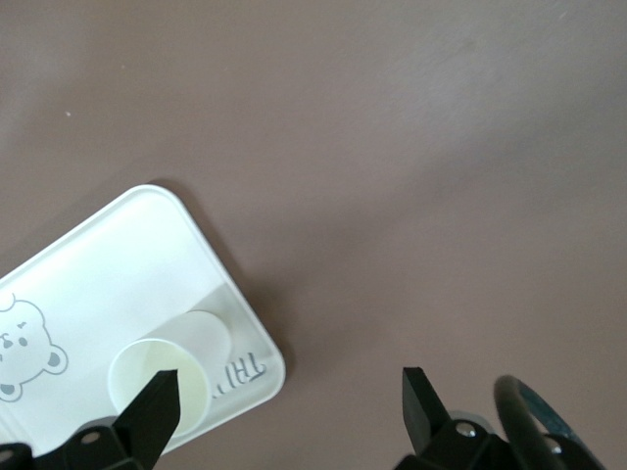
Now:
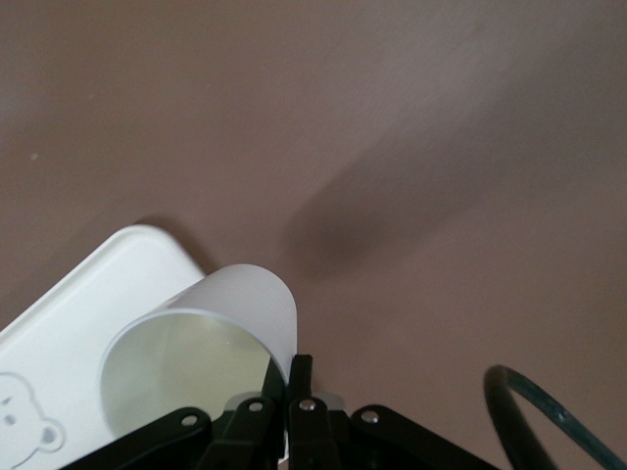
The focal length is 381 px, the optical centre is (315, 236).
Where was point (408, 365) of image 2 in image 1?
[373, 338]
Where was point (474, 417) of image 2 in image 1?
hidden
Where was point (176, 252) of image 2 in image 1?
[182, 212]
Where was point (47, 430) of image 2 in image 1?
[53, 355]
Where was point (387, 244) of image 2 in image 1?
[367, 227]
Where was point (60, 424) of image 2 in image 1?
[64, 352]
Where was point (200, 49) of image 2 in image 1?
[223, 35]
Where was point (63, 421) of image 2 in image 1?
[67, 349]
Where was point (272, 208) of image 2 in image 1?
[270, 183]
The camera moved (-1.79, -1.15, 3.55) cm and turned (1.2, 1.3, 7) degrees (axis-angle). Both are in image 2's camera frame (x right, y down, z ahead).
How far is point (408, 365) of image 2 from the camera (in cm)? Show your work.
In image 1: (373, 338)
Lens distortion: small
Corrected for the turn = (373, 338) rotated by (-1.2, -1.3, -7) degrees = (377, 339)
Shift in x = 377 - 408 = -31 px
Pixels from centre = 377 - 315 = 62 px
Depth = (focal length × move right - pixels from centre × move ahead) / shift = (381 × (-1.79) - 62 × 3.55) / (-31) = (-681.99 - 220.1) / (-31) = -902.09 / (-31) = 29.1 cm
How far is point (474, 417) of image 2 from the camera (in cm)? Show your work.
In image 1: hidden, so can't triangulate
Depth by eye ≈ 29.9 cm
